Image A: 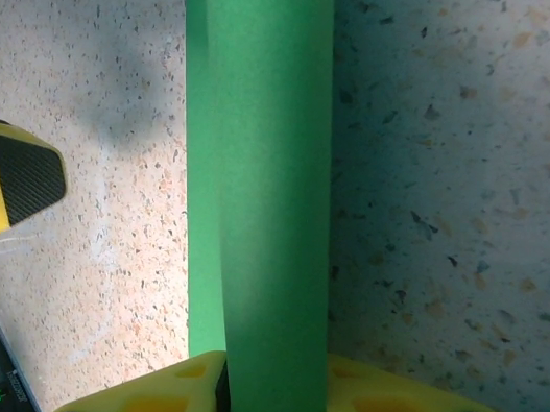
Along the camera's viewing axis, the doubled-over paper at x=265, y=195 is 57 mm out.
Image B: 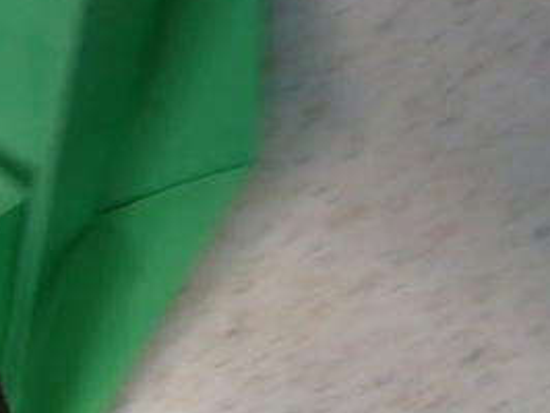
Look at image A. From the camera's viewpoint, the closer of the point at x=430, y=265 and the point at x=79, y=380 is the point at x=430, y=265.
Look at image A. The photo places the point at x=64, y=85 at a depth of 221 mm.
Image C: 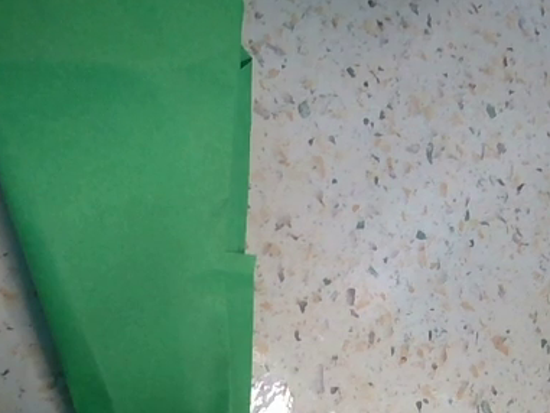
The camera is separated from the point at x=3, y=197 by 84 mm.
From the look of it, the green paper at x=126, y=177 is 94 mm from the camera.
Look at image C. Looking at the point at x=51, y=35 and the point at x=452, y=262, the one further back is the point at x=452, y=262.
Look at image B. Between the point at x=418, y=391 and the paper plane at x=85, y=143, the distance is 109 mm.
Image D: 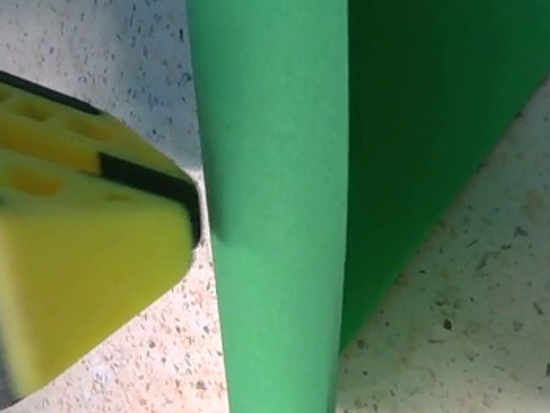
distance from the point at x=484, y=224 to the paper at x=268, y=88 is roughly 58 mm
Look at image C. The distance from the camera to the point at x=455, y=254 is 138 mm.
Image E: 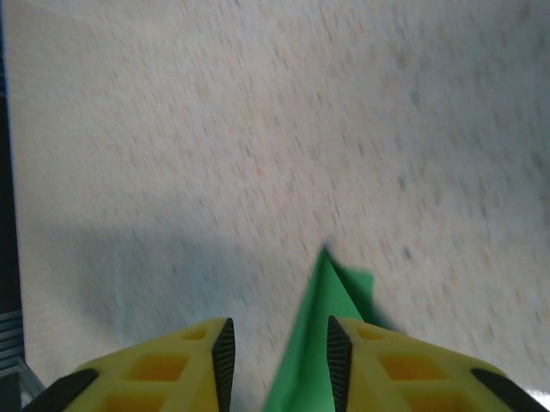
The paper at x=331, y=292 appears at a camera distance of 176 mm.
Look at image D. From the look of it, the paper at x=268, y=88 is 142 mm from the camera.
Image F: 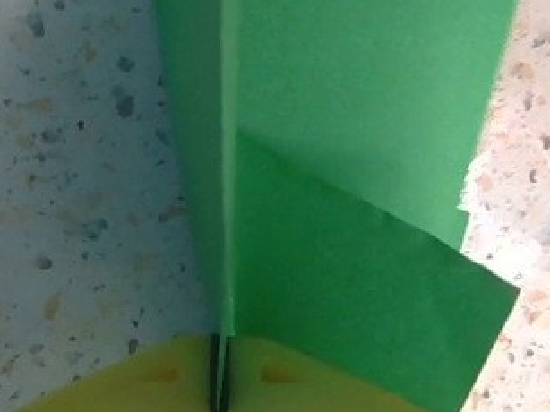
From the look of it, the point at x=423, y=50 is 105 mm from the camera.
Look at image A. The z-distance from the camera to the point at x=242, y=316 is 61 mm.
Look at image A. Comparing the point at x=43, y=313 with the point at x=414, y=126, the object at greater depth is the point at x=43, y=313.
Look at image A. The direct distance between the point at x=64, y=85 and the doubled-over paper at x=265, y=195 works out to 210 mm.
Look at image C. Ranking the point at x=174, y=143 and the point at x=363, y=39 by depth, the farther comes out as the point at x=363, y=39.
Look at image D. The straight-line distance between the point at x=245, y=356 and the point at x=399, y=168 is 74 mm.
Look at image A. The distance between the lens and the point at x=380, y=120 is 91 mm.
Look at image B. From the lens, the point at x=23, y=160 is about 226 mm away.
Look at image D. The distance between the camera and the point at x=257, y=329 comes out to 159 mm.
